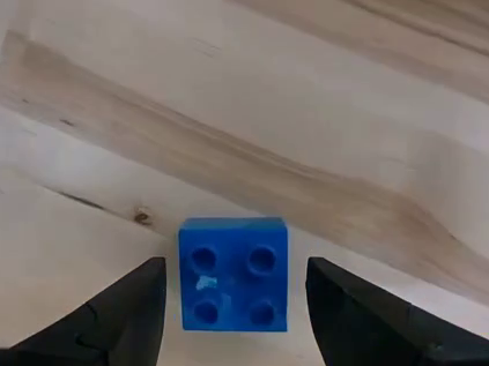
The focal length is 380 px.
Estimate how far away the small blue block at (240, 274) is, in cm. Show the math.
Real span ~ 3.0 cm
Edges: (180, 274), (287, 274)
Span in pixels = 287 - 180 = 107 px
Depth = focal length * real span / span in pixels = 380 * 3.0 / 107 = 10.7 cm
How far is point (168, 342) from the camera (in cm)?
13.7
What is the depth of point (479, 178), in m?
0.117
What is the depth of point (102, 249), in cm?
13.4
